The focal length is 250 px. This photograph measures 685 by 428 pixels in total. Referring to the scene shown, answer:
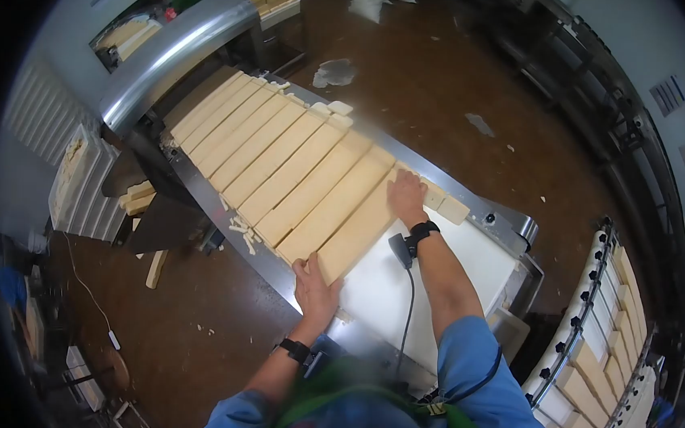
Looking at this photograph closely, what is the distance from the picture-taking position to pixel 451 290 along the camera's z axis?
357 mm

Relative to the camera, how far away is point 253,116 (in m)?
0.726

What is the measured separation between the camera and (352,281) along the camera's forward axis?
594 mm

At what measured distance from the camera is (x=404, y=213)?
0.514m

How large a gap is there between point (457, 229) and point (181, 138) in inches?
38.21

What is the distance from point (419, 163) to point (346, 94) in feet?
5.047

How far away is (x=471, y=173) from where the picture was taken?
1727mm

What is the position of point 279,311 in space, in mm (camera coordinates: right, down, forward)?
(-427, 630, 1510)

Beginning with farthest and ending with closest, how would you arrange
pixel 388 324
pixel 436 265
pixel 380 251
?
pixel 380 251 > pixel 388 324 > pixel 436 265

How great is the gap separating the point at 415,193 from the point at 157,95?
2.880 ft

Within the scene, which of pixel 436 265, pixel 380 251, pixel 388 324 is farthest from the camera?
pixel 380 251

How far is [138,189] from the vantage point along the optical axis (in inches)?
46.86

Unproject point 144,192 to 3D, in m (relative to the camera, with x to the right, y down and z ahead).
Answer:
(-1.271, -0.146, 1.204)

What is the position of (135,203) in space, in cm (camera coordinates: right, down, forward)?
(-130.5, -8.1, 114.8)

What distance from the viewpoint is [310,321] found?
1.500ft

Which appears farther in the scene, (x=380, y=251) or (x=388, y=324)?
(x=380, y=251)

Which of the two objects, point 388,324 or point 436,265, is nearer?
point 436,265

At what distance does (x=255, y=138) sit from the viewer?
70.0cm

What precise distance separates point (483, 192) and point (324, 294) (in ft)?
5.483

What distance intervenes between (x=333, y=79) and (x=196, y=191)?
180.1cm

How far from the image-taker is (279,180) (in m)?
0.643

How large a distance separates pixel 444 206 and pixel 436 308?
325 mm
